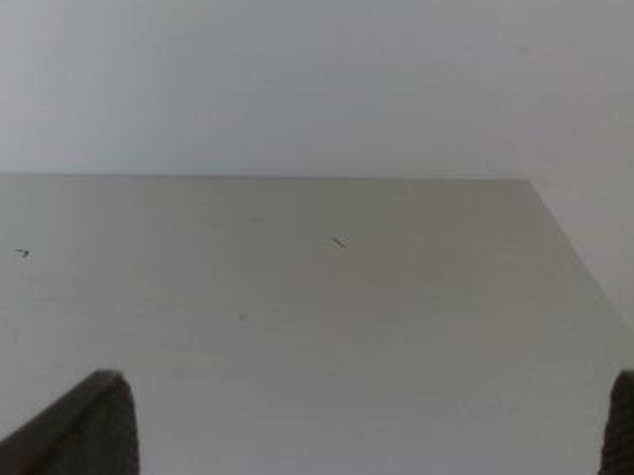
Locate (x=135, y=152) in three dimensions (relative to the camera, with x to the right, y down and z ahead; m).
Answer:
(-0.153, -0.072, 0.658)

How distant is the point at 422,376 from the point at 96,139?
36.7cm

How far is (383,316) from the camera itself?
47.8 cm

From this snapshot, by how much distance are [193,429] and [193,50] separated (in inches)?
13.27

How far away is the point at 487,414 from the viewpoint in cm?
40.3

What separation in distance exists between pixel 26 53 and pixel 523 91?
1.320ft

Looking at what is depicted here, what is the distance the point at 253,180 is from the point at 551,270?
0.845ft

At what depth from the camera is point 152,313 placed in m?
0.475

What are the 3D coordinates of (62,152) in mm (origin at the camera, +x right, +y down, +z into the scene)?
(-215, -72, 657)

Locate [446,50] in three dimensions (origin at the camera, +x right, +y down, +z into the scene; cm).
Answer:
(10.5, -15.1, 61.7)

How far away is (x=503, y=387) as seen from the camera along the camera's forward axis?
42.4 cm

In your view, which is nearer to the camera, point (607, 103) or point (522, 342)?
point (522, 342)

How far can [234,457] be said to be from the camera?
0.371 m

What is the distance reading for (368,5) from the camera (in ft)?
1.966

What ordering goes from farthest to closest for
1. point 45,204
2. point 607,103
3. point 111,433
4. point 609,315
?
point 607,103
point 45,204
point 609,315
point 111,433

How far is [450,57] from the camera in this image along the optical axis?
61.9 cm

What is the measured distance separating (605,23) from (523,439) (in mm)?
370

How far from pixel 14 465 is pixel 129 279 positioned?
0.431 meters

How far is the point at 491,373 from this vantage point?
43.4cm

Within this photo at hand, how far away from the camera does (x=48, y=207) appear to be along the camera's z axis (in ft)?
1.959

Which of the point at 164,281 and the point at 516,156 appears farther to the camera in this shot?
the point at 516,156

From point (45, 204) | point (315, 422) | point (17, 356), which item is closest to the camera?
point (315, 422)

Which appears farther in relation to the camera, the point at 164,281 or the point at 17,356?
the point at 164,281
